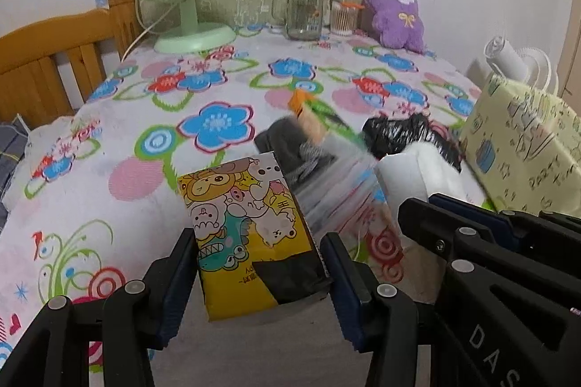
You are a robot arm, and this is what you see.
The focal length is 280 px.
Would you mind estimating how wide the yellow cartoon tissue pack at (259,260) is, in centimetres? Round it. roughly 4 cm
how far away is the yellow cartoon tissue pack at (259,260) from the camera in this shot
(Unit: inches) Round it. roughly 4 in
